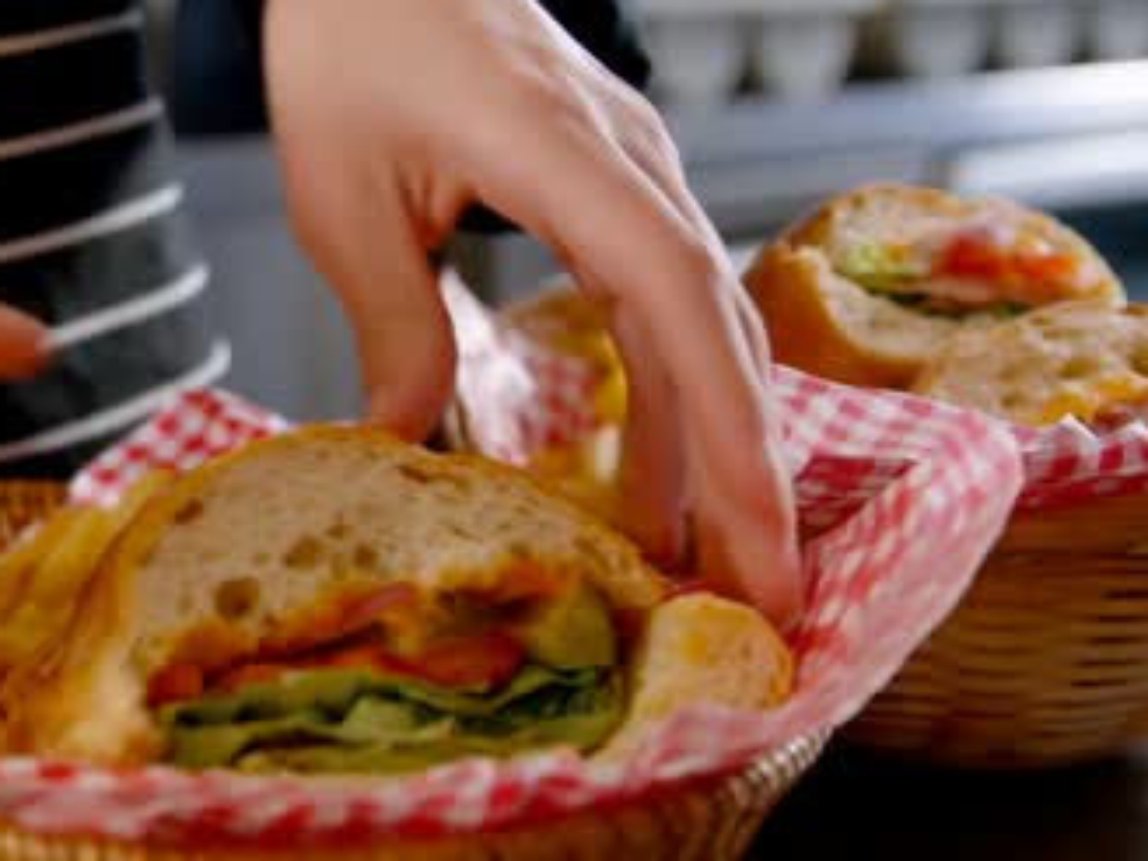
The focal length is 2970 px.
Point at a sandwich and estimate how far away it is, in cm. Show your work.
Pixel: (372, 624)
Edge pixels: (8, 680), (757, 617)
Apparent span = sqrt((757 - 8)^2 + (680 - 617)^2) = 752 px
Actual span: about 17.4 cm
Depth = focal length * actual span / apparent span = 2970 * 17.4 / 752 = 68.7 cm
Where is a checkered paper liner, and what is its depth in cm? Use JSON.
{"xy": [834, 652], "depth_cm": 66.3}
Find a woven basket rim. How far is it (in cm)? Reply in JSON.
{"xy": [113, 845], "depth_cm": 58.5}
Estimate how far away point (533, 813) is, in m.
0.583
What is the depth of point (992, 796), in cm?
76.6
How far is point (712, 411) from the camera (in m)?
0.679
